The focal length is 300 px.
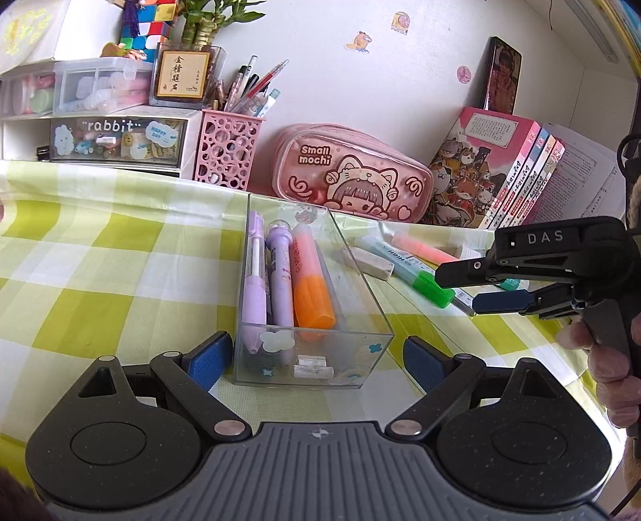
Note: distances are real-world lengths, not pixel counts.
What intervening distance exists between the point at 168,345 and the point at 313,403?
8.5 cm

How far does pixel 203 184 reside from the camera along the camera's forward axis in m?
0.255

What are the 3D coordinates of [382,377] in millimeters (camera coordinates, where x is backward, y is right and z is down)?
(-173, 38, 66)

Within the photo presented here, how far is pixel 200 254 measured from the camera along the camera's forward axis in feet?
0.757

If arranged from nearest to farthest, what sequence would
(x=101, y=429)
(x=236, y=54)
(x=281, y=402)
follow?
(x=101, y=429), (x=281, y=402), (x=236, y=54)

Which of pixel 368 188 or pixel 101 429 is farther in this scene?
pixel 368 188

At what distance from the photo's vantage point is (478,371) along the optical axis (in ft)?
0.264

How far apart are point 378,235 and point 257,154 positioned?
0.655 ft

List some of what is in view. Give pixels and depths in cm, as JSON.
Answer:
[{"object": "bench", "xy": [100, 260], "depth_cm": 18.3}, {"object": "white wall", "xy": [420, 79], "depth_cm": 38.6}]

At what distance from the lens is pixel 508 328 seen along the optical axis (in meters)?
0.267

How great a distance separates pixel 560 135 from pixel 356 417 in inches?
23.79

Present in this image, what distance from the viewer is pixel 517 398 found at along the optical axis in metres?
0.063

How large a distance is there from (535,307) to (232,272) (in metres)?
0.245

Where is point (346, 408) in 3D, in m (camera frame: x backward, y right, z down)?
(-0.148, 0.014, 0.074)

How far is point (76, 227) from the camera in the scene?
20.3cm

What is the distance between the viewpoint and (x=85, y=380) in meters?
0.066

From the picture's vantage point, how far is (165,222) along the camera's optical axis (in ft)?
0.832

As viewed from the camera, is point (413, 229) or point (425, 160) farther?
point (425, 160)
